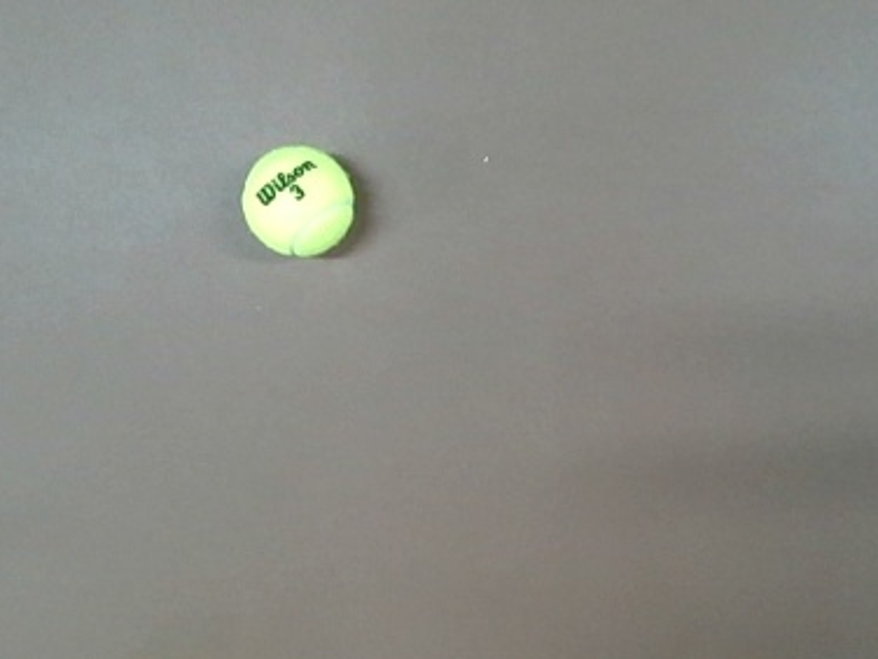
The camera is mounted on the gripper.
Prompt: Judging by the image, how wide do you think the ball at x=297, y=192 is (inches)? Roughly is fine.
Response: Around 3 in, I'd say.

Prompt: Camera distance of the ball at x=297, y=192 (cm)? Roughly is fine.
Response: I'd estimate 55 cm.

